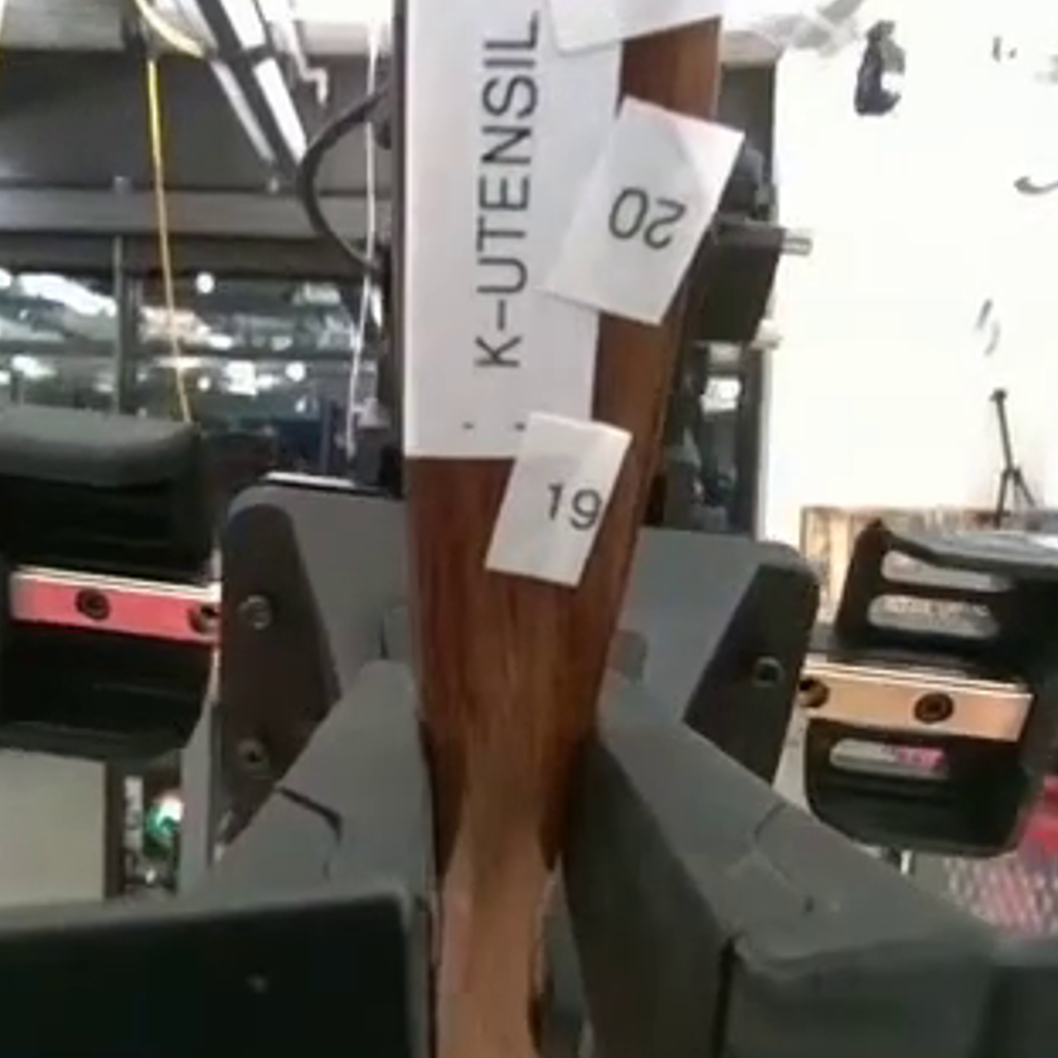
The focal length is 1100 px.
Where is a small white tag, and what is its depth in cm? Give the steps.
Location: (651, 209)
Edges: (603, 312), (683, 113)
Span in the image = √((683 - 603)² + (312 - 113)²) = 214 px
Real span ≈ 1.3 cm
Distance = focal length · real span / span in the image = 1100 · 1.3 / 214 = 6.7 cm
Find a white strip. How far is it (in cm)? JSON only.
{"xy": [464, 195], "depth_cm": 7.1}
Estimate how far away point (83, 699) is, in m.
0.198
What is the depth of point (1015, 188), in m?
3.965
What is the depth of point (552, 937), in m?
0.100
